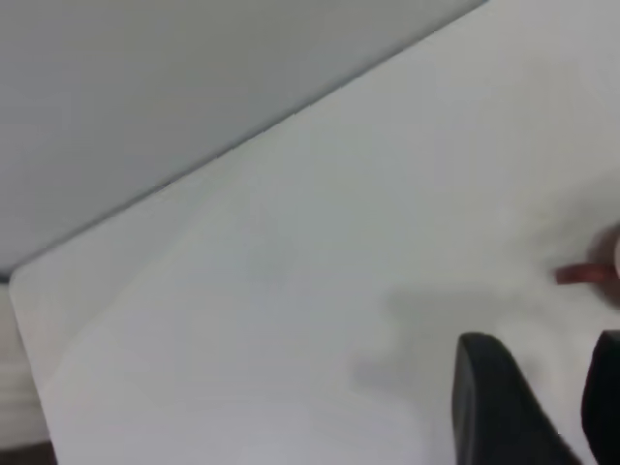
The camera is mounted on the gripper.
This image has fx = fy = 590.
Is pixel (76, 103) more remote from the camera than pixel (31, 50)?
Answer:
yes
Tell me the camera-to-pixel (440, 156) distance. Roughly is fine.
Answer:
~633mm
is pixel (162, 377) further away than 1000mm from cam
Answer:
no
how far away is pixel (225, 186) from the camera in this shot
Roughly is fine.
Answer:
~711mm
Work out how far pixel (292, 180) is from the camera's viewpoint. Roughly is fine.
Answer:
~684mm
